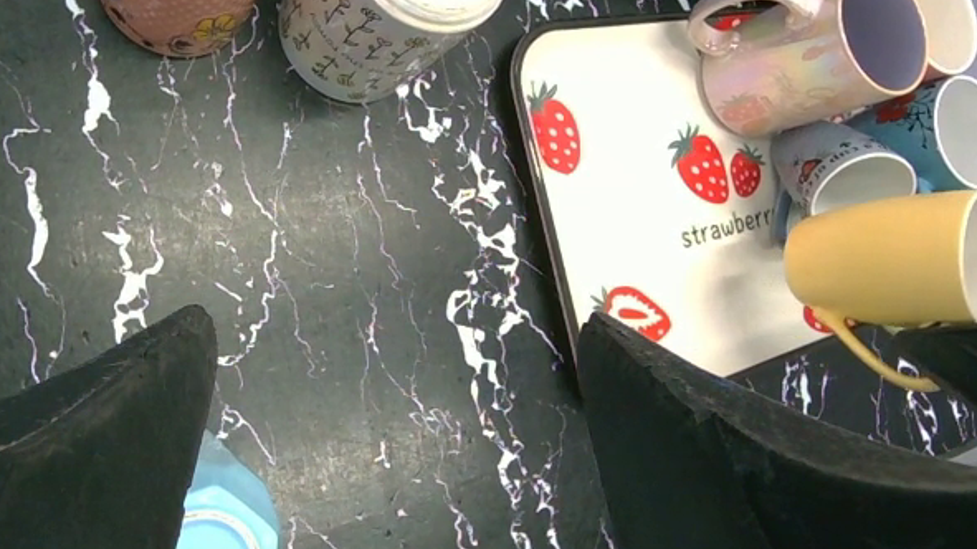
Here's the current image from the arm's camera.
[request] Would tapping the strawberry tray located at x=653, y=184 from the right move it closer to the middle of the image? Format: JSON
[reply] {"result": "yes"}
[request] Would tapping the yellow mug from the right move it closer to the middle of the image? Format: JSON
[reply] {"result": "yes"}
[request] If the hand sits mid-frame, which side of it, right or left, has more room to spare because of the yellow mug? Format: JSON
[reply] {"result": "left"}
